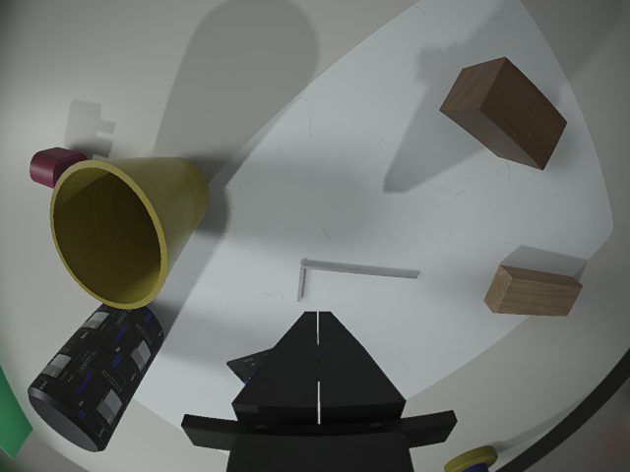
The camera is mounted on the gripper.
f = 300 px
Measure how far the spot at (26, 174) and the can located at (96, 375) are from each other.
It comes to 7.6 inches.

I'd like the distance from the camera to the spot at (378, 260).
Close to 7.8 inches.

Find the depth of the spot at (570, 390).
It's 11.1 inches away.

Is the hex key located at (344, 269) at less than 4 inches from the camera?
no

